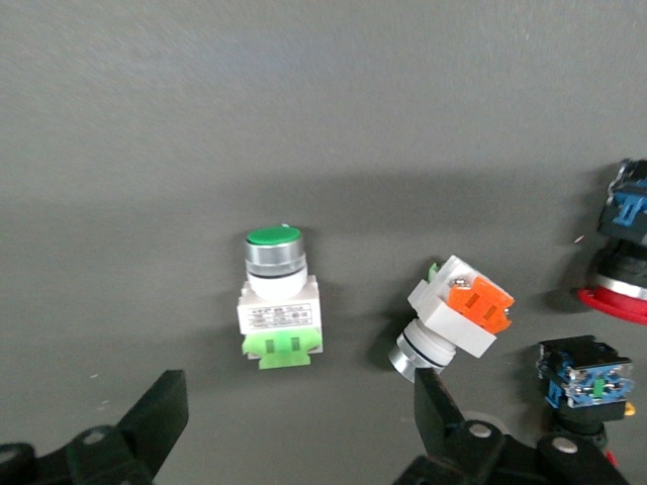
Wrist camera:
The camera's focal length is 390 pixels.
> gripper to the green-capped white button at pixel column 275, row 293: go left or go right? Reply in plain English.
Left, that's it.
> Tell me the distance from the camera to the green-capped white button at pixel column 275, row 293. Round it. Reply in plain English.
Roughly 18 cm from the viewpoint.
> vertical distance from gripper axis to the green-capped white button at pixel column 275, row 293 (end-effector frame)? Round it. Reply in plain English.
4 cm up relative to the gripper axis.
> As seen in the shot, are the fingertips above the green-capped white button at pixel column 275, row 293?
No.
